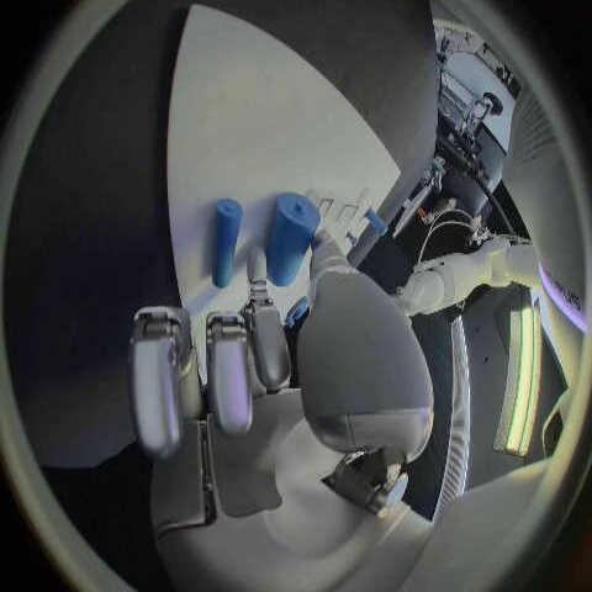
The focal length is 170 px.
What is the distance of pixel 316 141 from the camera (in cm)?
10.0

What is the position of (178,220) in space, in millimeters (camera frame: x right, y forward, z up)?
(-61, 73, 32)

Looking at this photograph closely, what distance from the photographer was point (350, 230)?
0.264 m

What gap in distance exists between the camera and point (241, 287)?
0.164m

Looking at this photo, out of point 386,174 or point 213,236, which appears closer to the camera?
point 213,236

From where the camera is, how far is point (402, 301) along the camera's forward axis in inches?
15.52

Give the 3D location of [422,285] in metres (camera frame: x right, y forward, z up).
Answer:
(0.336, 0.351, 0.020)

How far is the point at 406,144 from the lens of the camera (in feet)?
0.647

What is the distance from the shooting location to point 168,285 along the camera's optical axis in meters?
0.096

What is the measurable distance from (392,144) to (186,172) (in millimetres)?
253

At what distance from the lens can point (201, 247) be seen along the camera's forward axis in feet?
0.317

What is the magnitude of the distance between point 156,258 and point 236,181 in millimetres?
60

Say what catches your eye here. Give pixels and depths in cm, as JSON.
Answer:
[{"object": "thick blue cylinder", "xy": [295, 237], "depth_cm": 11.5}, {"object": "thinner blue cylinder", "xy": [225, 239], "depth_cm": 8.7}]

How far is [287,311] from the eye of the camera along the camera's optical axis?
366 mm

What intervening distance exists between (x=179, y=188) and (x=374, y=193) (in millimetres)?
277

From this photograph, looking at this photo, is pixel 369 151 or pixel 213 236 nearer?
pixel 213 236

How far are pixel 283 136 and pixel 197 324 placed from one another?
14.8 cm

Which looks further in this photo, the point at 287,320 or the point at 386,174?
the point at 287,320
